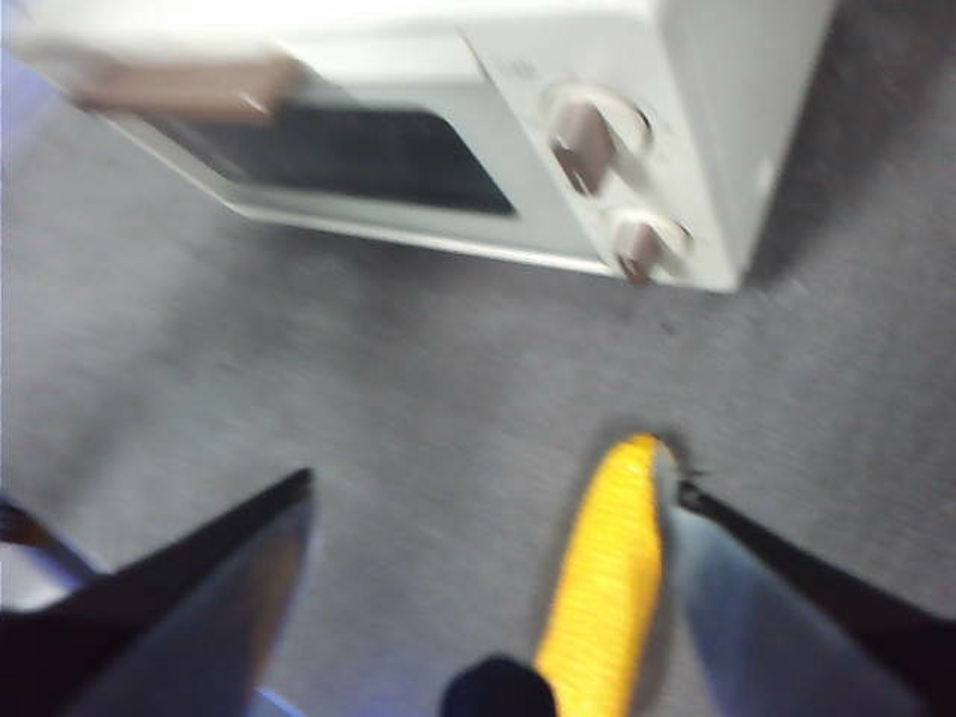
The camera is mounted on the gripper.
distance from camera to the corn?
=> 28.7 cm.
How far is the oven from the fingertips, broken down into sideways, up-down and forward-back?
=> 1.4 cm left, then 7.4 cm up, then 14.2 cm forward.
What's the left-right and up-down distance between where the gripper is pointing and the corn?
=> 4.9 cm right, then 12.1 cm down.
